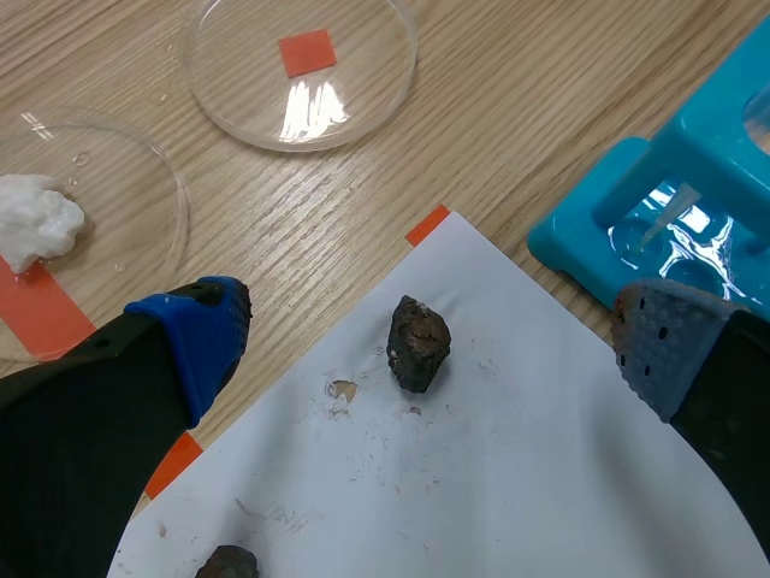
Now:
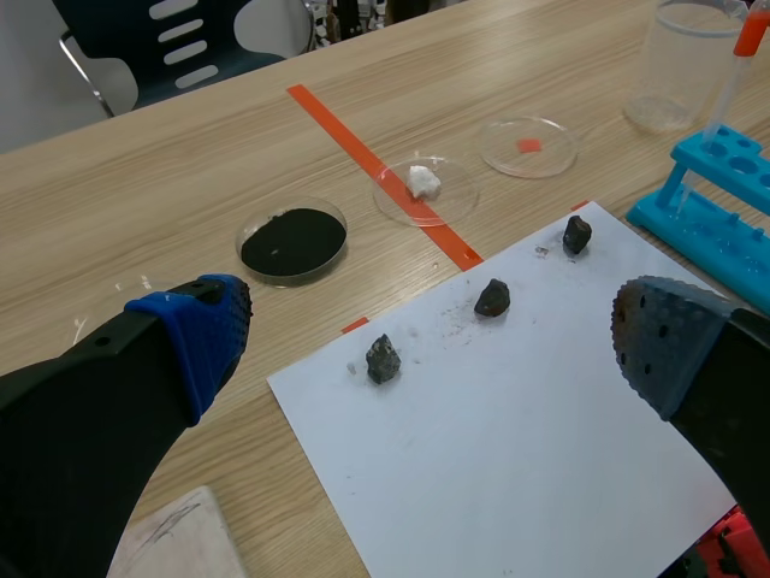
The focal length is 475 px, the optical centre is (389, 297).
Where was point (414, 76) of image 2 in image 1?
out of view
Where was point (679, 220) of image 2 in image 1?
[645, 261]
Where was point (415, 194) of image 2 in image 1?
[17, 266]
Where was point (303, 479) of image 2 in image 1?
out of view
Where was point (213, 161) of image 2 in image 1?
out of view
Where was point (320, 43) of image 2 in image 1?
out of view
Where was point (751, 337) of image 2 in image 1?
on the gripper
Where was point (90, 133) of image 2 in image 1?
out of view
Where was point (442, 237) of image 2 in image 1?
hidden
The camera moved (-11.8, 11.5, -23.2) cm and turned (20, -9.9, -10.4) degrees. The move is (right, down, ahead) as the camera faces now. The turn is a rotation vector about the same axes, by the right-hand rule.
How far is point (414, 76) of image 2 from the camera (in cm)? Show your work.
Match in image 1: out of view, so can't triangulate
Depth by eye: about 53.7 cm
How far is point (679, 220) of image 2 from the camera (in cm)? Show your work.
Match in image 1: (645, 261)
Lens distortion: small
Without the rotation = (645, 261) rotated by (-20, 9.9, 10.4) degrees = (769, 501)
Parallax in y = 501 - 220 = 281 px
Pixels from centre = 501 - 297 = 204 px
Depth = (focal length * move down - pixels from centre * move ahead) / parallax = (475 * 11.5 - 204 * (-23.2)) / 281 = (5462.5 - (-4732.8)) / 281 = 10195.3 / 281 = 36.3 cm
